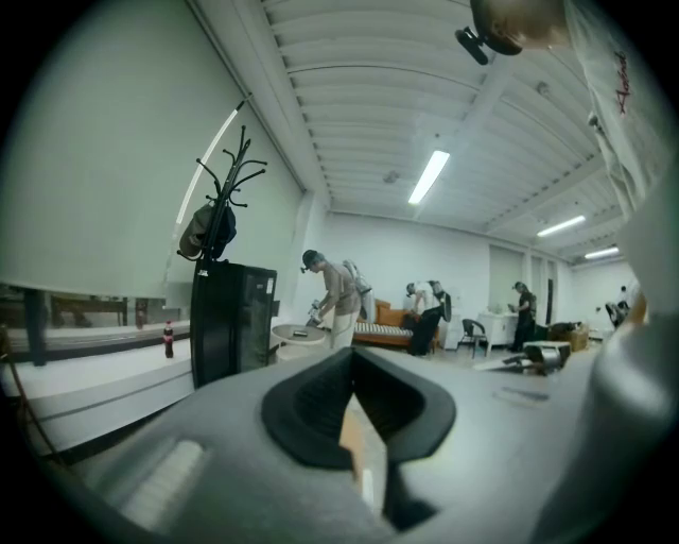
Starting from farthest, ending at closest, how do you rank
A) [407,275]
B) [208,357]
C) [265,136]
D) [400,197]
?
[407,275]
[400,197]
[265,136]
[208,357]

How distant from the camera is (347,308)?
1709 mm

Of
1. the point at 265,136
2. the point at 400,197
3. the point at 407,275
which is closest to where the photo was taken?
the point at 265,136

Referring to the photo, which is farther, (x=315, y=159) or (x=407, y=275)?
(x=407, y=275)

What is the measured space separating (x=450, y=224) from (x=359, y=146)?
2.624m

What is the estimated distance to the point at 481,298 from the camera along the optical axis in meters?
2.982

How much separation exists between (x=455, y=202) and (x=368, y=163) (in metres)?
1.833

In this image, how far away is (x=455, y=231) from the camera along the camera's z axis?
3224 mm

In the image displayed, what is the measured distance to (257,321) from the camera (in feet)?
3.010

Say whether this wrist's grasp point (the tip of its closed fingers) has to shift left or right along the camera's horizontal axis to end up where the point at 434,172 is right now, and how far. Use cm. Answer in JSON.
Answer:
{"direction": "right", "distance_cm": 105.7}

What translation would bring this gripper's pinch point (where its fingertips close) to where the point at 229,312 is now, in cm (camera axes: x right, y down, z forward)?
(-61.3, 16.9, 61.5)

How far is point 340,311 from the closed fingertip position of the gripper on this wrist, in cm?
166.2

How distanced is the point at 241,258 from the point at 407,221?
127.71 inches

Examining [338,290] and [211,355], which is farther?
[338,290]

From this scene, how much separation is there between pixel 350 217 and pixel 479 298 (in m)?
3.463

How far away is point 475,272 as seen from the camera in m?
3.064

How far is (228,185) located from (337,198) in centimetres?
290.2

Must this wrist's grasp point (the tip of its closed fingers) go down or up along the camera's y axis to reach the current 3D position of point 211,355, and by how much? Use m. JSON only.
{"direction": "down", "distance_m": 0.378}

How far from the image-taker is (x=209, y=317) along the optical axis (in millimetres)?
628

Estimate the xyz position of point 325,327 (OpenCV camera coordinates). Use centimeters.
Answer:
(-40.0, 118.3, 319.3)

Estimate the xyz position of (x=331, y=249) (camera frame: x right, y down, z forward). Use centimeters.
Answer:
(-27.4, -45.9, 336.3)

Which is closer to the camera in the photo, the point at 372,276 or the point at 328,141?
the point at 328,141

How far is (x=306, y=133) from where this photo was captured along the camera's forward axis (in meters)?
1.630

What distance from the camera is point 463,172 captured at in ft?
5.982

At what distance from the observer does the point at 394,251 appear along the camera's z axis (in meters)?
3.276

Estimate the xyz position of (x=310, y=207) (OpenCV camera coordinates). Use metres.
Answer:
(-0.566, -1.046, 2.520)

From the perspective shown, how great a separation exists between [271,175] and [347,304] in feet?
5.685
